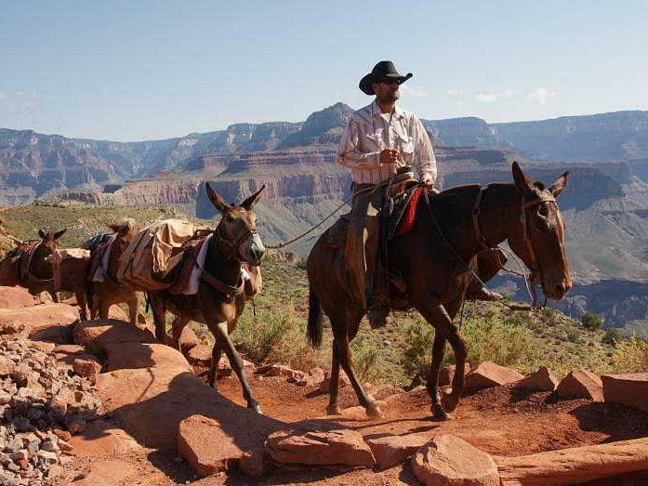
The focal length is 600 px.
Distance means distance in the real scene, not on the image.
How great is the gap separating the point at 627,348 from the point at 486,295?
4364 mm

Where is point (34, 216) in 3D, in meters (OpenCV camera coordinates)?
(-27.38, -2.55, 56.19)

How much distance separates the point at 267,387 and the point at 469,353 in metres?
3.73

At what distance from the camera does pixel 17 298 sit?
410 inches

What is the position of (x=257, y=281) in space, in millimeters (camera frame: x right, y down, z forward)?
(-957, 553, 8652)

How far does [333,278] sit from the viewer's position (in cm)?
738

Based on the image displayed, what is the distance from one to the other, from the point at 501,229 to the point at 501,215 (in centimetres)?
14

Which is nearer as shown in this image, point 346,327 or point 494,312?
point 346,327

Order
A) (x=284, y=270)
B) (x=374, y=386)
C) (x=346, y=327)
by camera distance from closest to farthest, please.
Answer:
(x=346, y=327), (x=374, y=386), (x=284, y=270)

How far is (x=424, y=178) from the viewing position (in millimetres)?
6746

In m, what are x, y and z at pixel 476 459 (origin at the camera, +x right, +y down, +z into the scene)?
(1.09, 1.55, 4.30)

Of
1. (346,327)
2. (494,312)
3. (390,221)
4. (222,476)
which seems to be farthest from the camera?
(494,312)

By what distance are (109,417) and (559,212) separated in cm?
490

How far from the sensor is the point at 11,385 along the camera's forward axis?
19.8ft

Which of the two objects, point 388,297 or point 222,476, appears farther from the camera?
point 388,297

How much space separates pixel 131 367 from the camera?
743 cm

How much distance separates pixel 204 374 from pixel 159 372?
3066 mm

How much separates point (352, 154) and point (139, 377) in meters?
3.60

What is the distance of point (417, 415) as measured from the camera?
7033mm

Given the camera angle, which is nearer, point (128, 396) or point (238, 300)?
point (128, 396)

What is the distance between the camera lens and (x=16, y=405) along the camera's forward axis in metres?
5.64

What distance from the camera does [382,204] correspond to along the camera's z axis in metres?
6.48

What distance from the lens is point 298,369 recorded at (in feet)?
39.8
